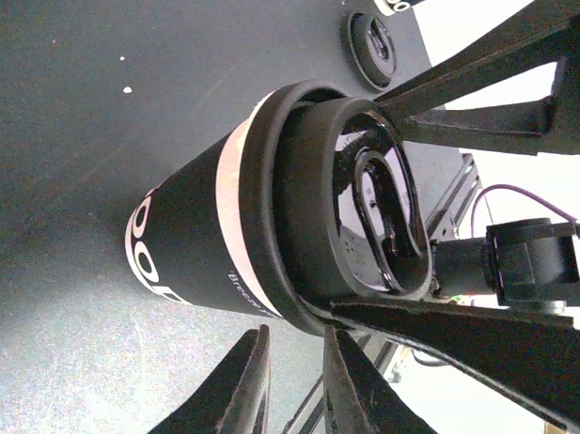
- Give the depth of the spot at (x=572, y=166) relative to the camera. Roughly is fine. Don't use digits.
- Fifty-seven centimetres
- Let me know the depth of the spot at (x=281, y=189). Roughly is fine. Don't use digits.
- Ten centimetres
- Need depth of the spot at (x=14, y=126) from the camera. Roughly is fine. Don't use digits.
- Sixteen centimetres
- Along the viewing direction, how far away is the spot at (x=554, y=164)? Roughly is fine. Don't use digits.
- Fifty-eight centimetres
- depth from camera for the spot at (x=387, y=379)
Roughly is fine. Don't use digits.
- Thirty-three centimetres
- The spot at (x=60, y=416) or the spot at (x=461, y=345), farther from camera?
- The spot at (x=60, y=416)
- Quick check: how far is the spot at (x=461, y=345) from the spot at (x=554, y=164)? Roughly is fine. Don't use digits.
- Sixty-five centimetres
